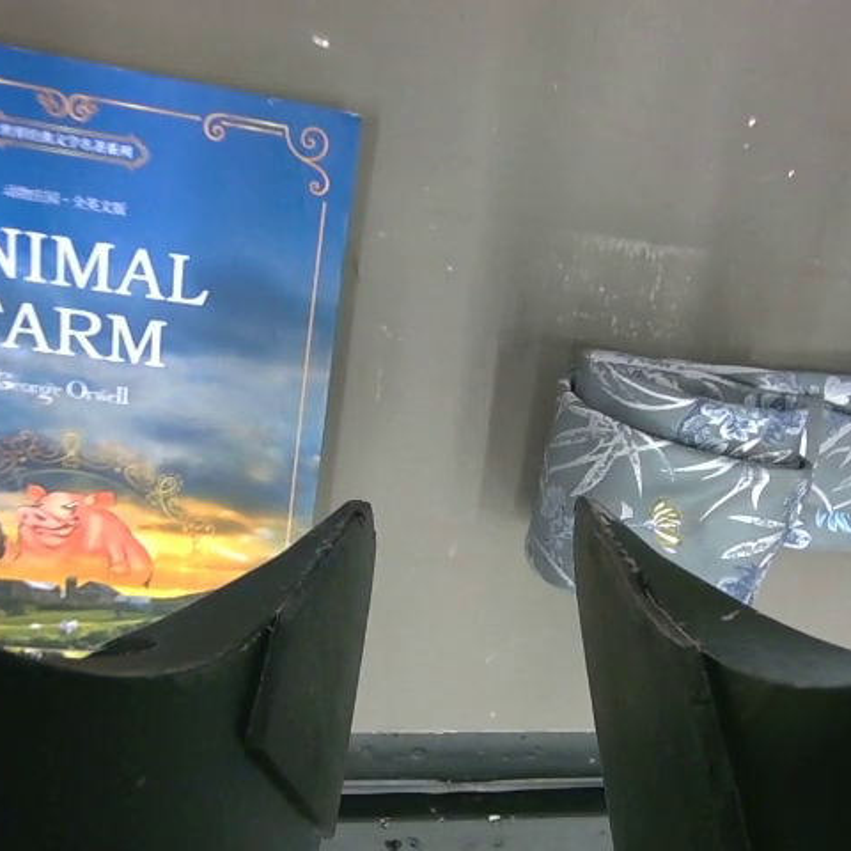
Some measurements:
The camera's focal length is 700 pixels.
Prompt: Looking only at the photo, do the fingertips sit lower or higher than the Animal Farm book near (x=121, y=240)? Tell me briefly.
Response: In the photo, the fingertips appear lower than the Animal Farm book near (x=121, y=240).

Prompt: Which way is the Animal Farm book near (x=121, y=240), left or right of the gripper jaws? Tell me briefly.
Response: Should be left.

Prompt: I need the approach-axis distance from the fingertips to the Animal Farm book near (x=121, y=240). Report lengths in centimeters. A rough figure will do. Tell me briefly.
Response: Approx. 8 centimeters.

